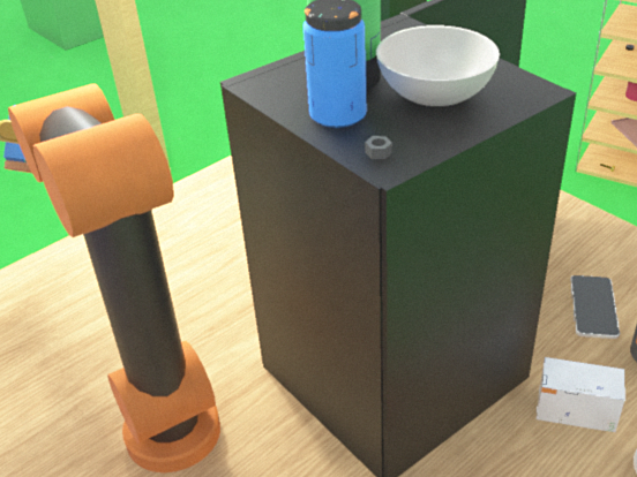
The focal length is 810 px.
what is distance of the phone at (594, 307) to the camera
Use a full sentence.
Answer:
The camera is separated from the phone at (594, 307) by 1.42 m.
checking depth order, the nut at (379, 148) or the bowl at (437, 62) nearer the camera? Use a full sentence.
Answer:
Checking the nut at (379, 148) against the bowl at (437, 62), the one with less depth is the nut.
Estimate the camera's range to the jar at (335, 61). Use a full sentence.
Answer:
The jar at (335, 61) sits 0.89 m from the camera.
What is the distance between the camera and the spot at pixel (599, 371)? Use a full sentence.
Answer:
Measured from the camera, the spot at pixel (599, 371) is 1.21 m away.
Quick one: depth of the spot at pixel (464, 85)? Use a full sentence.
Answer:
In this image, the depth of the spot at pixel (464, 85) is roughly 0.92 m.
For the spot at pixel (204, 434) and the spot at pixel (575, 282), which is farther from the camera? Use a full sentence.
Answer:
Checking the spot at pixel (204, 434) against the spot at pixel (575, 282), the farther from the camera turns out to be the spot at pixel (575, 282).
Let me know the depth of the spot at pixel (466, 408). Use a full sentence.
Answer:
In camera coordinates, the spot at pixel (466, 408) has a depth of 1.22 m.
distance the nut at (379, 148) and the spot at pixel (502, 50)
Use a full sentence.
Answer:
As the crow flies, the nut at (379, 148) to the spot at pixel (502, 50) is 0.61 m.
